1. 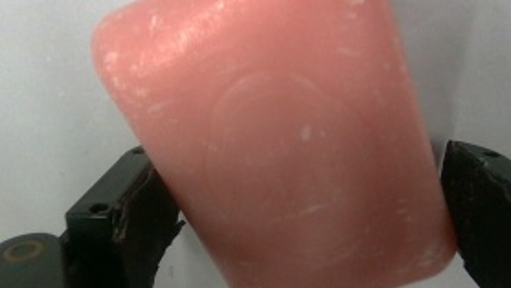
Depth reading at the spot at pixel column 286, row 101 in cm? 6.1 centimetres
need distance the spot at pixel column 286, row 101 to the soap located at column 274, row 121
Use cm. 0.4 centimetres
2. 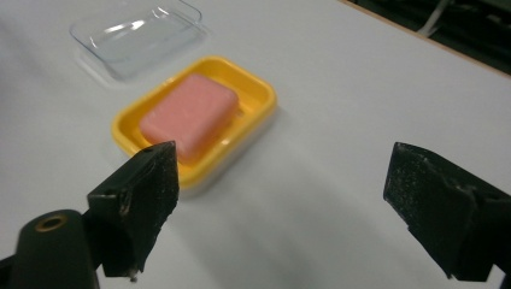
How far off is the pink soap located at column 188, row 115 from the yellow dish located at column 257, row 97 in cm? 7.2 centimetres
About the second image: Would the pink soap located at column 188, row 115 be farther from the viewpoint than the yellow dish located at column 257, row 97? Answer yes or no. no
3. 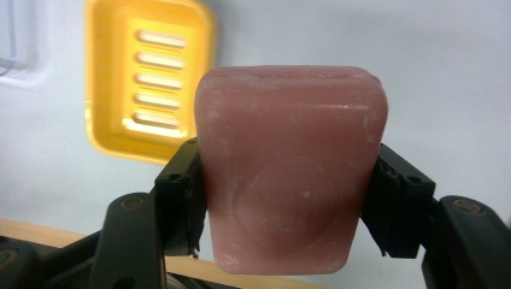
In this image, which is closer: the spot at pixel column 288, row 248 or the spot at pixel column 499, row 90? the spot at pixel column 288, row 248
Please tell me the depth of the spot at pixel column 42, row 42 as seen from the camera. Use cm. 22.5 centimetres
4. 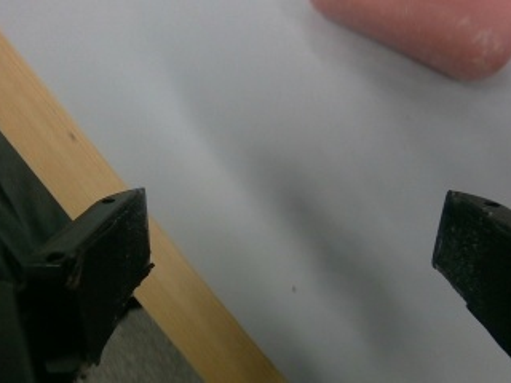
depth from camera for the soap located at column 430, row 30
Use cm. 12.2 centimetres
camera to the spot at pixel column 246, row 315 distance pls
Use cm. 17.7 centimetres
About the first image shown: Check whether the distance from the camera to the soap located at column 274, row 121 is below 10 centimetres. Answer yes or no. yes
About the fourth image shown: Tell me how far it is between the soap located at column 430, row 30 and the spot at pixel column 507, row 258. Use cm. 8.7 centimetres
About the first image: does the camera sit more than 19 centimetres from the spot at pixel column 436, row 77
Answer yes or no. no
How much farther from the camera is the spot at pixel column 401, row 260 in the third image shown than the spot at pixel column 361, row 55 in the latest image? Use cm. 13.2 centimetres
